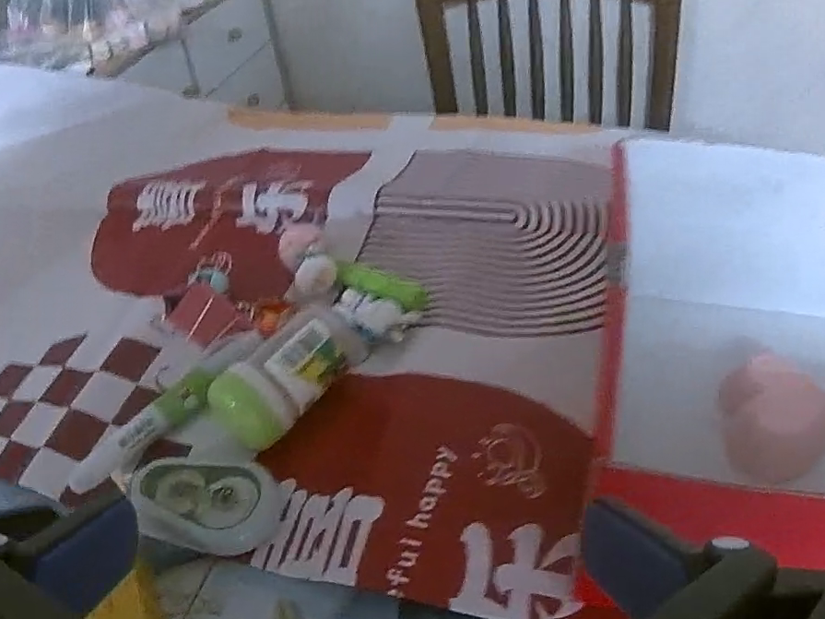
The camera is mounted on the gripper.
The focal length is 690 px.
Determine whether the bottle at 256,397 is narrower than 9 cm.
yes
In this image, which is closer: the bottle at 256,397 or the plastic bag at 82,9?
The bottle is in front.
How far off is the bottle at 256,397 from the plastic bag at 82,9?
It comes to 81.9 cm.
